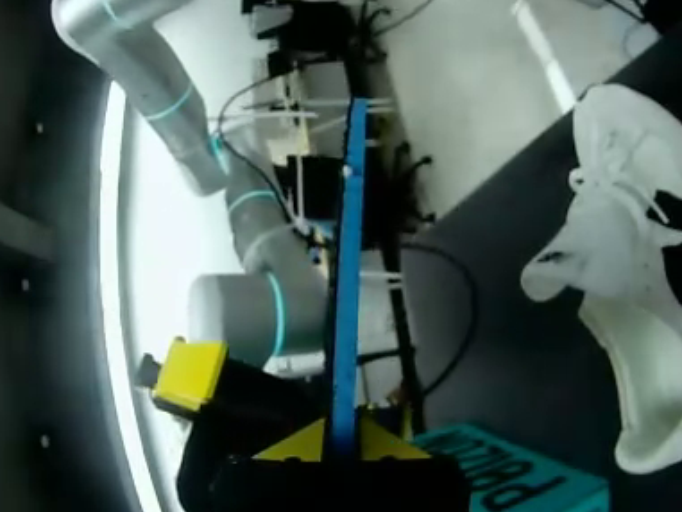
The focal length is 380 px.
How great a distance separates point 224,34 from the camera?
3570 mm

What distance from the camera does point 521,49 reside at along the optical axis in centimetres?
131.5

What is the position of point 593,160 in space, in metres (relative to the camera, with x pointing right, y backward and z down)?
(0.193, -0.238, -0.077)

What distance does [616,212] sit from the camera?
194mm

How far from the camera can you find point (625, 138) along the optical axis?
0.208 metres

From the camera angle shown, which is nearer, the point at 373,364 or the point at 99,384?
the point at 99,384

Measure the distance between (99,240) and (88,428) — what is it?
61.65 inches

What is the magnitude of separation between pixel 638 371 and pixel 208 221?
131.61 inches

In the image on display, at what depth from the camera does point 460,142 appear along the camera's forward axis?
1982 millimetres

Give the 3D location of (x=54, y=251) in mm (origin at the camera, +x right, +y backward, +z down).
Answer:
(-2392, -2503, -77)

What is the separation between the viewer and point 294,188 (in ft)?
7.277

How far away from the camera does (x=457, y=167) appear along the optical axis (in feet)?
6.771

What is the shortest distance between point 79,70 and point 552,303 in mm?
4368

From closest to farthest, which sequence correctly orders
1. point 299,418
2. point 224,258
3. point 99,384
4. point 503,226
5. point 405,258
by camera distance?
point 299,418
point 503,226
point 405,258
point 99,384
point 224,258

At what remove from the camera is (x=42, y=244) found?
2307mm

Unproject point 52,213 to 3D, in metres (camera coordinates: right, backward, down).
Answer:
(-2.537, -2.616, -0.413)

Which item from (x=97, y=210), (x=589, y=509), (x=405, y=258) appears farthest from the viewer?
(x=97, y=210)

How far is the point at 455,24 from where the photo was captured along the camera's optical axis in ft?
5.808

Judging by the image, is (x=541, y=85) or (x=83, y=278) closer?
(x=541, y=85)

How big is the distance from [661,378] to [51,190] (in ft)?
12.500

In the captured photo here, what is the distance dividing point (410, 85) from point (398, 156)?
0.584 meters

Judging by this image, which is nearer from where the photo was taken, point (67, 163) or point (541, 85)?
point (541, 85)

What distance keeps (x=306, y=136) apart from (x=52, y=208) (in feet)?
7.665
